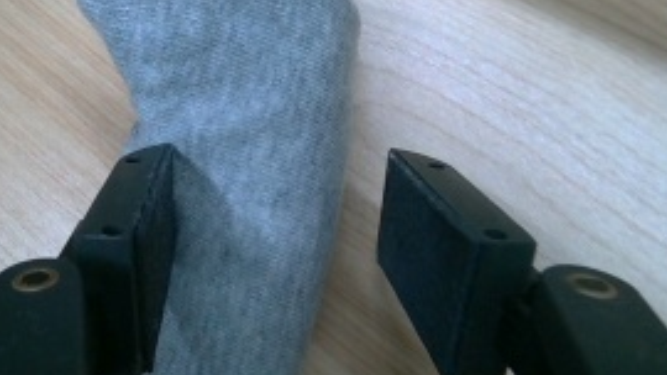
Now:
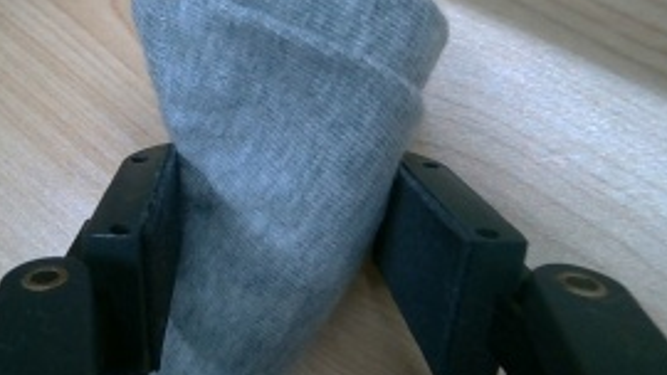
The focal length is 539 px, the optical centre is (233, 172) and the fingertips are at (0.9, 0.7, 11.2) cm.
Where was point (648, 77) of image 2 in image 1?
[550, 4]
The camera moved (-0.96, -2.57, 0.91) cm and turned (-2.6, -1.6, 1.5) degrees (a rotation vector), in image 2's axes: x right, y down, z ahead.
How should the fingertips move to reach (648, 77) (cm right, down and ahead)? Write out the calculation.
Same point in image 1: (550, 4)
Lens distortion: small
With the camera's turn undone = (550, 4) rotated by (2.6, 1.6, -1.5) degrees = (571, -35)
Disparity in y = -35 - 77 = -112 px
Pixels from centre = -35 - 172 = -207 px
Depth = (focal length × move down - pixels from centre × move ahead) / disparity = (539 × (-2.57) - (-207) × 0.91) / (-112) = (-1385.23 - (-188.37)) / (-112) = -1196.86 / (-112) = 10.7 cm
Right of the camera = (x - centre x) × depth / focal length = (648 - 233) × 10.7 / 539 = 8.2 cm
Down from the camera = (y - centre y) × depth / focal length = (77 - 172) × 10.7 / 539 = -1.9 cm
From the fingertips = (right, down, depth) - fingertips = (8.2, -1.9, 10.7) - (0.9, 0.7, 11.2) = (7.3, -2.6, -0.5) cm
Between the fingers? no
